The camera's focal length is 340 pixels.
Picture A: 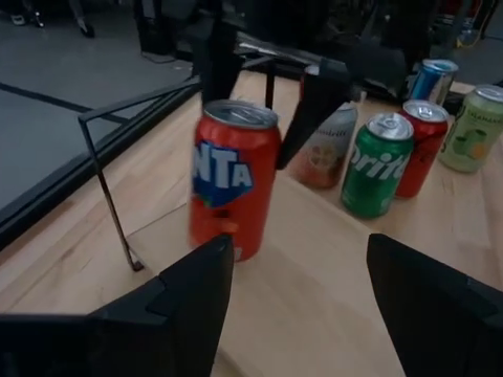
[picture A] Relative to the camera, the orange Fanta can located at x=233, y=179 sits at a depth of 243 mm.
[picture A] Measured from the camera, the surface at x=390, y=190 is 398 mm away.
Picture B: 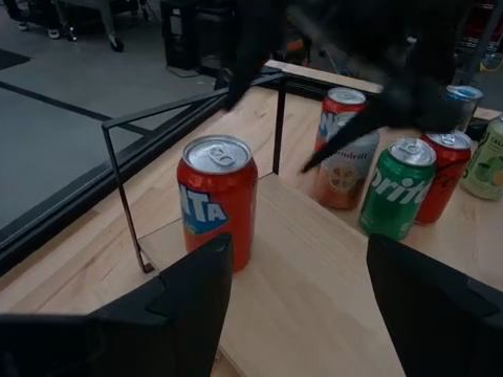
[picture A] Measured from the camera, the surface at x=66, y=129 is 2192 mm away.
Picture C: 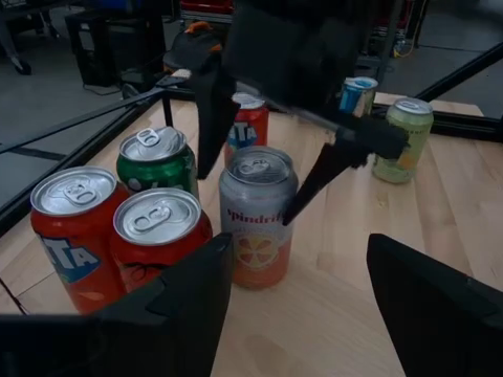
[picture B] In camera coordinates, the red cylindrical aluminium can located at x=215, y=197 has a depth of 261 mm.
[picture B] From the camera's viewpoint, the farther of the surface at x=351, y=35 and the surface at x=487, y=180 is the surface at x=487, y=180.
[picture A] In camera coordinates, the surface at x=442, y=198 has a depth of 470 mm.
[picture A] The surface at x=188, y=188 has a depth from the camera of 475 mm.
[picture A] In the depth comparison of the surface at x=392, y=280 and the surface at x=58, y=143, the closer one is the surface at x=392, y=280.
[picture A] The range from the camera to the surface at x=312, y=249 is 346 mm.
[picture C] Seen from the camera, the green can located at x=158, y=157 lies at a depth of 283 mm.
